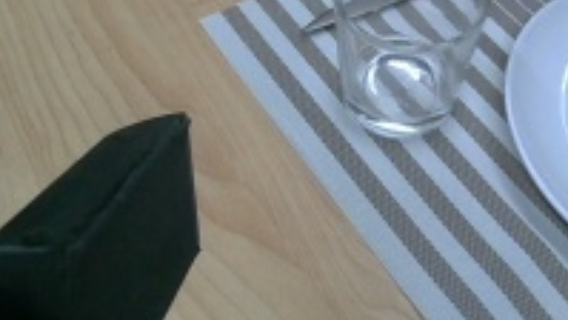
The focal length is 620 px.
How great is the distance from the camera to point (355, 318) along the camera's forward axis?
29.0cm

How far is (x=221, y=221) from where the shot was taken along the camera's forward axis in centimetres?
31.9

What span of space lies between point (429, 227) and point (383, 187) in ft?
0.10

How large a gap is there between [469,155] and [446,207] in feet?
0.11

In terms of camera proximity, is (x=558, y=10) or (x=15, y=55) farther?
(x=15, y=55)

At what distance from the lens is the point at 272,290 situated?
0.985 ft

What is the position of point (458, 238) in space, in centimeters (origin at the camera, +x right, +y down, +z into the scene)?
(8.7, 3.9, 30.3)

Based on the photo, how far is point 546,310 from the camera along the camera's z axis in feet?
0.93

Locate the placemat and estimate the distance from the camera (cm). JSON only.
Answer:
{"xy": [523, 244], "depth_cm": 29.8}

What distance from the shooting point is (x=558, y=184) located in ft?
0.98

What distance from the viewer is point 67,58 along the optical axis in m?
0.38

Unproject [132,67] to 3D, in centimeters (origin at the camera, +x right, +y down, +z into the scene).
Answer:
(-8.5, -5.4, 36.9)

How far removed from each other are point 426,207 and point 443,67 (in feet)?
0.24

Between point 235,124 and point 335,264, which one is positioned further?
point 235,124

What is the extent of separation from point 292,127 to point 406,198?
7.4 centimetres

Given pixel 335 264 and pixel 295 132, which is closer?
pixel 335 264

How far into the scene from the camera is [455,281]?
0.29 m

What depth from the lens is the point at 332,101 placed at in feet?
1.14
